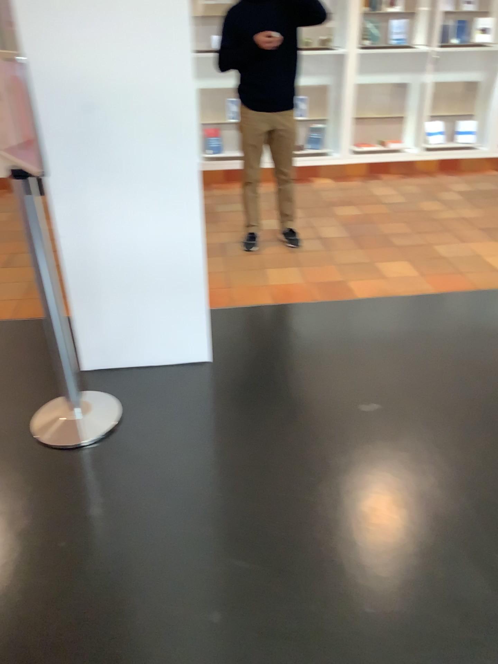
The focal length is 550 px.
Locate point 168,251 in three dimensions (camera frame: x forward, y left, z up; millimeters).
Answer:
(2361, 341, 315)

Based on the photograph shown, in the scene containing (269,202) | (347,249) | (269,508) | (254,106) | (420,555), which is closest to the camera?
(420,555)

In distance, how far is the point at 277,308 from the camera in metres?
3.13

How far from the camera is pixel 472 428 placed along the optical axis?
2.21m

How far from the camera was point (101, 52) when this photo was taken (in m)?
1.96

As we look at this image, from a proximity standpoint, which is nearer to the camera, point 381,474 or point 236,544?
point 236,544

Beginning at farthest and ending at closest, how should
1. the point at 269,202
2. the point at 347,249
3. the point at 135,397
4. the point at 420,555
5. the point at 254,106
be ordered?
the point at 269,202
the point at 347,249
the point at 254,106
the point at 135,397
the point at 420,555

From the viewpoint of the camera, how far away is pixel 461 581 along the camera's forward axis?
5.28 feet

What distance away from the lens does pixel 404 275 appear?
3510 mm

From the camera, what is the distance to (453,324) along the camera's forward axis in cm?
295

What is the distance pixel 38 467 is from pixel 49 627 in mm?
659

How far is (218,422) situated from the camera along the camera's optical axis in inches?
88.9

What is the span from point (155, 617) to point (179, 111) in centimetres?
172

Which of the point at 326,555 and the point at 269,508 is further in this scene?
the point at 269,508

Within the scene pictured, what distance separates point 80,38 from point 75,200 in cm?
58

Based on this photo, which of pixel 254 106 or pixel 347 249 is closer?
pixel 254 106

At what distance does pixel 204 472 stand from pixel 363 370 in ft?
3.13

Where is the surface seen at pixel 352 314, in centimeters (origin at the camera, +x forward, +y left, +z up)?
(306, -58, 6)

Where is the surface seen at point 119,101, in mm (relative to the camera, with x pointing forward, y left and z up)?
(2049, 480, 835)

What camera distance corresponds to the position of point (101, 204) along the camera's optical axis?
2232 mm

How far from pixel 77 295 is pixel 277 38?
6.44ft

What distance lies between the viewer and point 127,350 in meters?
2.58

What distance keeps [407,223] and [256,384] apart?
2.49m
